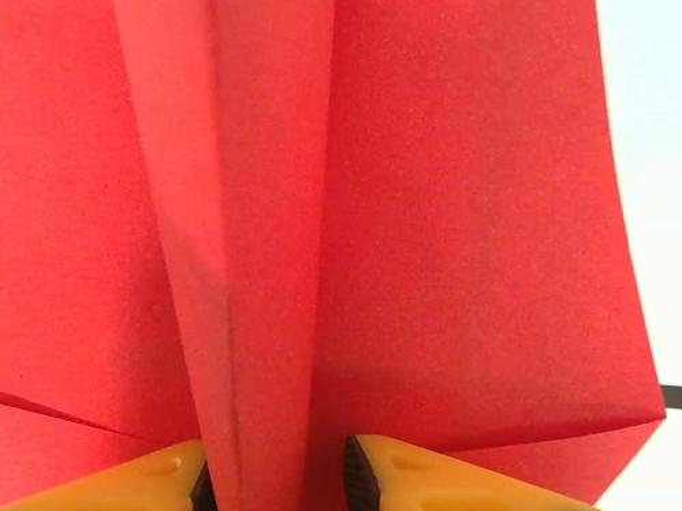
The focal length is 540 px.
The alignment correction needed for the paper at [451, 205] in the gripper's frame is 3 cm to the right and 4 cm up.
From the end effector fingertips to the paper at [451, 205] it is 5 cm.
